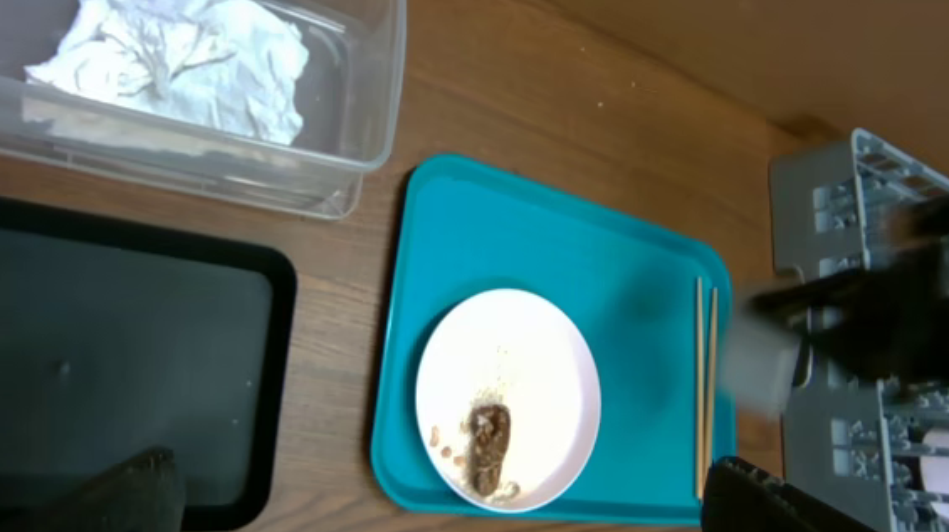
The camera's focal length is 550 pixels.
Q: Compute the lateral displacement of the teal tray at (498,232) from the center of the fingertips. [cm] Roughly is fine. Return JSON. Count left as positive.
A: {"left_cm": -5}
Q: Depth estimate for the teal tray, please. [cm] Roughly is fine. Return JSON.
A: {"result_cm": 52}
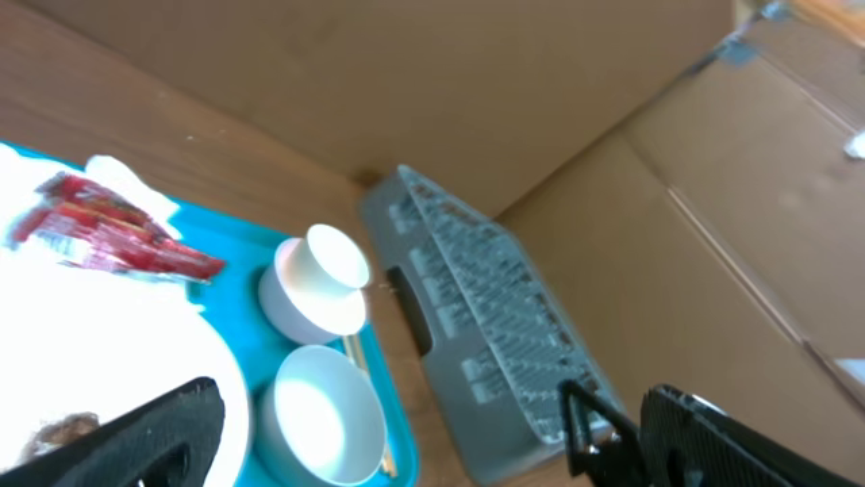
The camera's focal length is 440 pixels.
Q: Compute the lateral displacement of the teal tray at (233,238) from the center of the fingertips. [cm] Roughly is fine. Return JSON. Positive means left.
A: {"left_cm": 21}
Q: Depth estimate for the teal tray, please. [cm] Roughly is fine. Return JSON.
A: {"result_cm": 47}
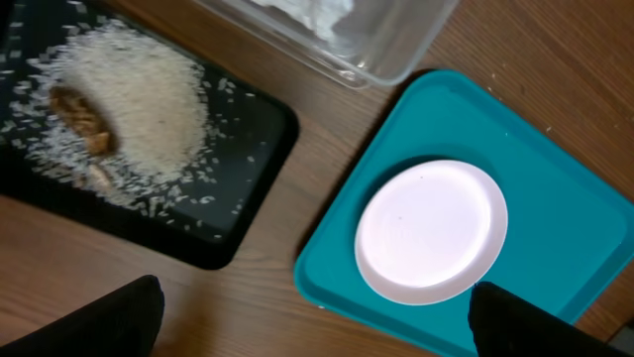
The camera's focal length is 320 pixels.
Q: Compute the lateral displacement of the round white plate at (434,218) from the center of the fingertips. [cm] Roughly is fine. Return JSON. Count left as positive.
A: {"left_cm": -14}
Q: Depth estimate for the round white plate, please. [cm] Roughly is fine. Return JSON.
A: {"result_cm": 38}
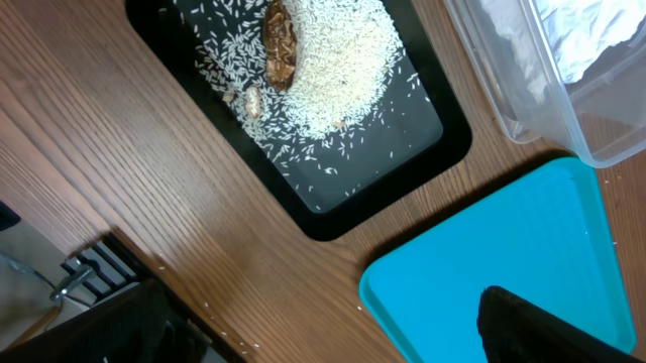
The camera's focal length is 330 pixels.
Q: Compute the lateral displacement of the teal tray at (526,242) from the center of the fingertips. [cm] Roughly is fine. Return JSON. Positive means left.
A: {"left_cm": -25}
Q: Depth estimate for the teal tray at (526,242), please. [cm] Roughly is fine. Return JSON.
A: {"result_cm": 41}
